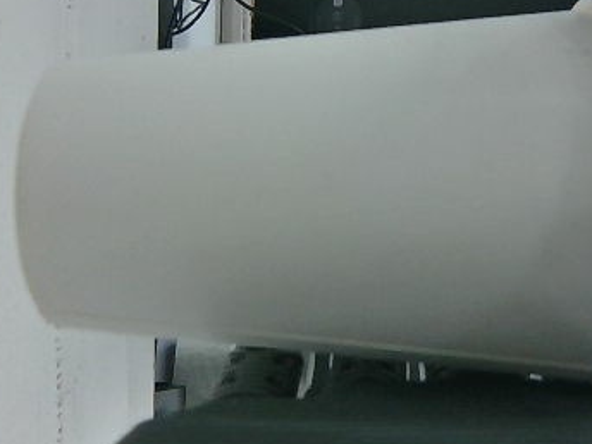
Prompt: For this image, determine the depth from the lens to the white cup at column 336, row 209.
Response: 4.5 inches

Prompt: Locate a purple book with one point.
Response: purple book not found

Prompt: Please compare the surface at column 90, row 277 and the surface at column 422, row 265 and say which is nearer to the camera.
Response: the surface at column 422, row 265

